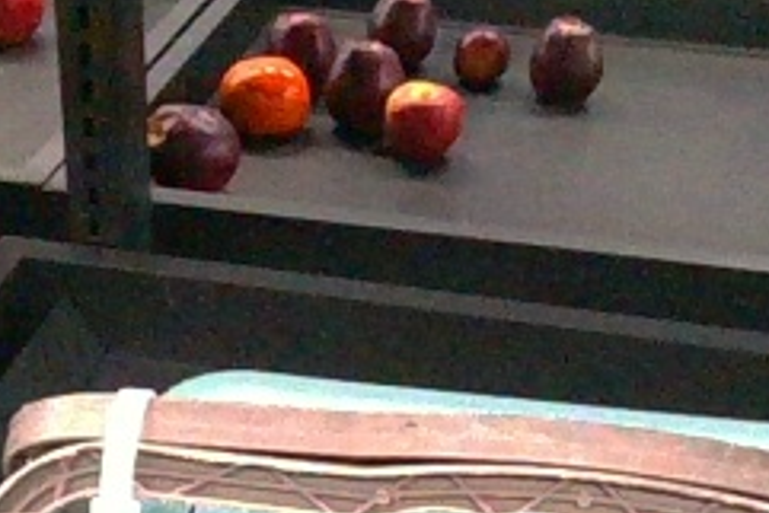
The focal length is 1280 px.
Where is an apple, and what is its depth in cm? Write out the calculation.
Pixel: (422, 116)
Edge pixels: (424, 81), (424, 164)
Apparent span = 164 - 81 = 83 px
Physical span: about 7.9 cm
Distance from the camera = focal length * physical span / apparent span = 1280 * 7.9 / 83 = 121.8 cm
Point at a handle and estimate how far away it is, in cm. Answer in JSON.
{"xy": [336, 466], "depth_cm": 30.0}
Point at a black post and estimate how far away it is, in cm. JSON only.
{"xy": [103, 189], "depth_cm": 88.3}
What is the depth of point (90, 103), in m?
0.850
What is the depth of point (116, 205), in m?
0.891
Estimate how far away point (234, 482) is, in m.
0.300
